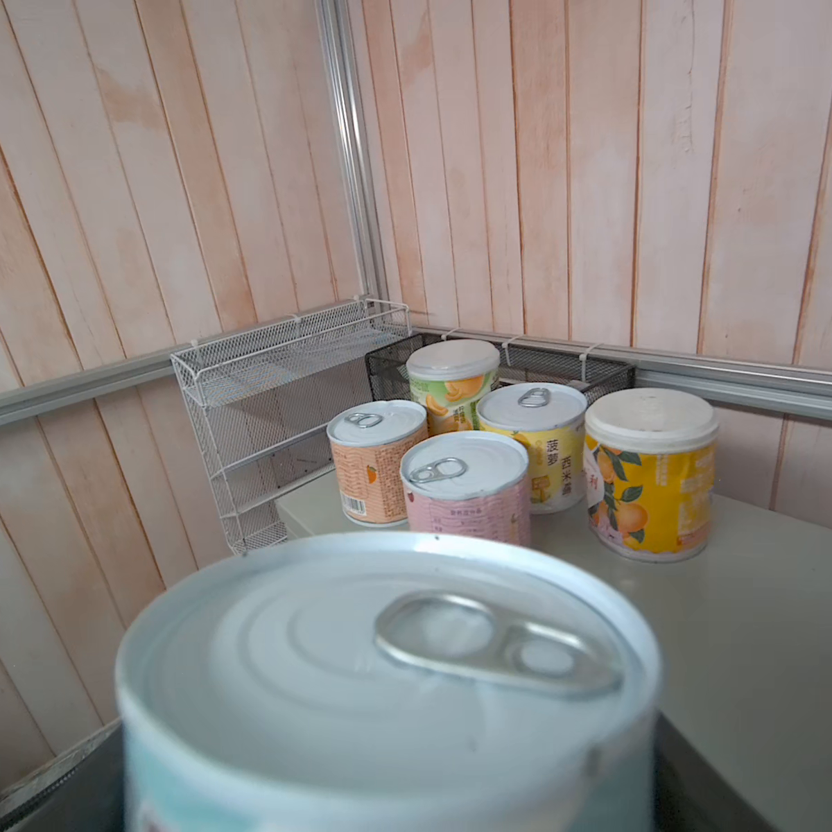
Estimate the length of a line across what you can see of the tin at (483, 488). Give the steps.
Physical span ≈ 6.7 cm
Edge pixels: (403, 488), (529, 488)
Span in the image = 529 - 403 = 126 px
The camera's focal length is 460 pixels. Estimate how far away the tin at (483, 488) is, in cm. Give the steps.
Distance from the camera = focal length × physical span / span in the image = 460 × 6.7 / 126 = 24.5 cm
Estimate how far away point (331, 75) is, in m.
0.685
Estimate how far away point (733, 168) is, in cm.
39.2
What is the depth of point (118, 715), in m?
0.081
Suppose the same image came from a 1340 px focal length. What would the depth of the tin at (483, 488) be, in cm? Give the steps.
Distance from the camera = focal length × physical span / span in the image = 1340 × 6.7 / 126 = 71.3 cm
